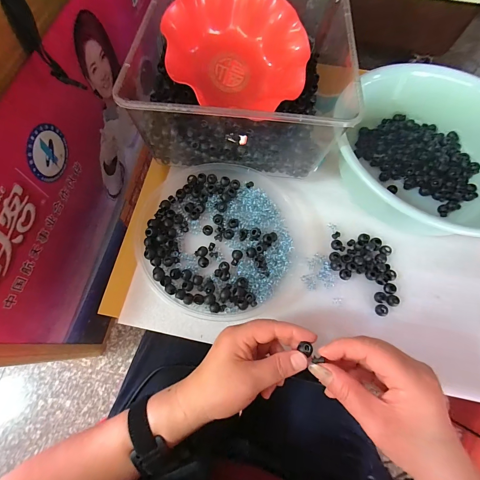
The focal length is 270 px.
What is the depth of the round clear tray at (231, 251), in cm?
39.8
